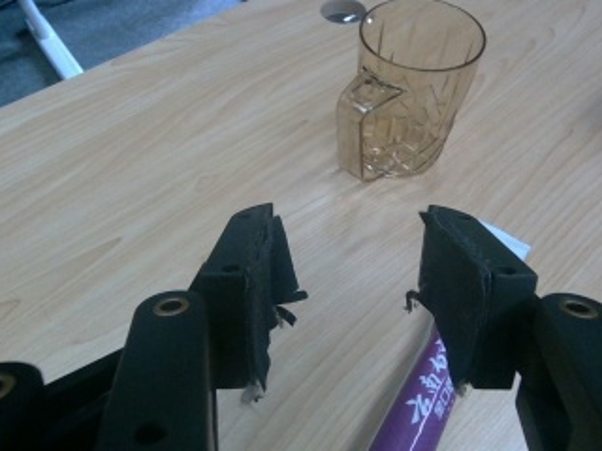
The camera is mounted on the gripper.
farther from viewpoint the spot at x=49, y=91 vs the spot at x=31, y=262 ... The spot at x=49, y=91
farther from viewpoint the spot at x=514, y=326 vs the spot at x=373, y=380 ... The spot at x=373, y=380
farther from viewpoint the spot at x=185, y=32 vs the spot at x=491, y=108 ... The spot at x=185, y=32
